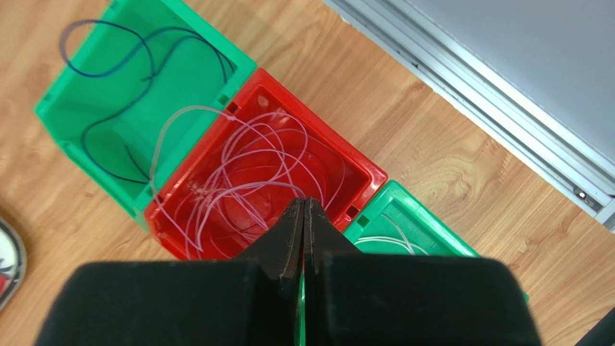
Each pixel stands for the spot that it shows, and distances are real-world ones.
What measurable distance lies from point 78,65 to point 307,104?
7.37 inches

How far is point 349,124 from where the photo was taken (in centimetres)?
29.1

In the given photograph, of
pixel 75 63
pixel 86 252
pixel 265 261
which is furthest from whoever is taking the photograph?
pixel 86 252

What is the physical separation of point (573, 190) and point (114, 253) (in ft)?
1.52

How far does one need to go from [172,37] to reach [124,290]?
0.31 meters

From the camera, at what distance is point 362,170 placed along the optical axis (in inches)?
8.39

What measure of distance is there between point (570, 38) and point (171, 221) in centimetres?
35.3

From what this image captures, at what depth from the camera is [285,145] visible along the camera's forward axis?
295 millimetres

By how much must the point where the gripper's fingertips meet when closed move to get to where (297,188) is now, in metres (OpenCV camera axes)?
(-0.005, -0.002, 0.143)

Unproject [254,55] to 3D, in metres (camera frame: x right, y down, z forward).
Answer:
(-0.047, -0.112, 0.299)

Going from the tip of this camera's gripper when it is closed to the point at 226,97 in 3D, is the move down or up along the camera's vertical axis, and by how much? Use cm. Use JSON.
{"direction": "up", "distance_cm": 7.0}

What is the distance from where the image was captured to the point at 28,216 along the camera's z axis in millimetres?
333

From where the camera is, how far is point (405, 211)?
0.703ft

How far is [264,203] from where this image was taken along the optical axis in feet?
0.98

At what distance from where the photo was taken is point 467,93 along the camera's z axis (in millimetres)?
298

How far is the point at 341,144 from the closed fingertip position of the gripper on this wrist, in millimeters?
78

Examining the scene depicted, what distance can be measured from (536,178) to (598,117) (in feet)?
0.25

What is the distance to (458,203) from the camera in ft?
0.92

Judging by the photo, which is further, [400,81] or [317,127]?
[400,81]

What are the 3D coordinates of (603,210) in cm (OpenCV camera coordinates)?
(27.9, 3.6, 28.6)

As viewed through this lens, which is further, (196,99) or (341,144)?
(196,99)

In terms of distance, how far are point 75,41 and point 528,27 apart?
426 mm

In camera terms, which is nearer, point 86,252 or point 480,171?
point 480,171

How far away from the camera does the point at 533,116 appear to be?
0.982ft

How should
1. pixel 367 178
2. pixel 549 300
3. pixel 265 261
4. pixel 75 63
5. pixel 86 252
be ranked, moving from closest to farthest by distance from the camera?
pixel 265 261, pixel 367 178, pixel 75 63, pixel 549 300, pixel 86 252

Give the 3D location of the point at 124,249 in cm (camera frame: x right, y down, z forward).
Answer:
(-18.7, 8.1, 32.1)

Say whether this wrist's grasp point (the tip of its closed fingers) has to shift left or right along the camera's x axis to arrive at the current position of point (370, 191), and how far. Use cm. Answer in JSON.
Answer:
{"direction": "right", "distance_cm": 4.6}
